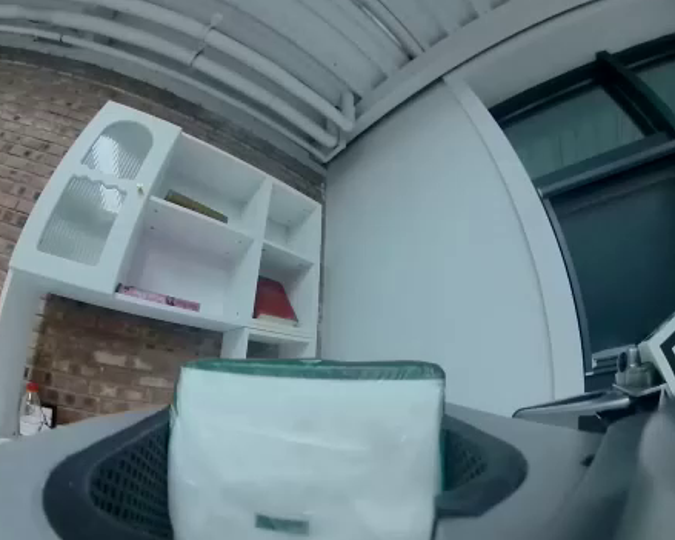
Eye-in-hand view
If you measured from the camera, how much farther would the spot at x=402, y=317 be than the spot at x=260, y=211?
Around 18.7 cm.

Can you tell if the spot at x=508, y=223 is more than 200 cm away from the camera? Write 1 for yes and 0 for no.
0

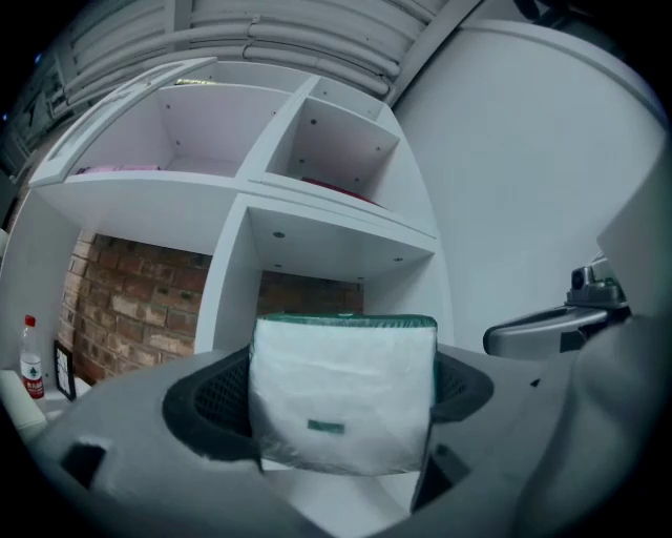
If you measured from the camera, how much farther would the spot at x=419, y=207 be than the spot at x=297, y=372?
Around 20.9 cm.

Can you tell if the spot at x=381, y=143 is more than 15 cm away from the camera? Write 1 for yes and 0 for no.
1

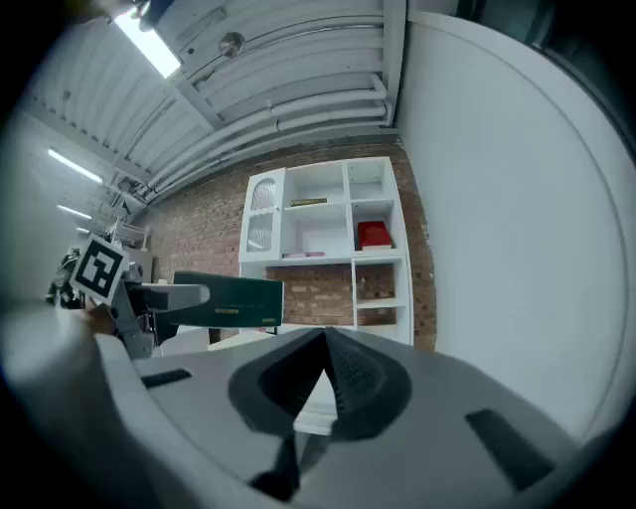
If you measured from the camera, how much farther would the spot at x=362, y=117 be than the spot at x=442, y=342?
Around 34.9 cm.

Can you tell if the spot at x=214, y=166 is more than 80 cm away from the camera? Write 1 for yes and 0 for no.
1

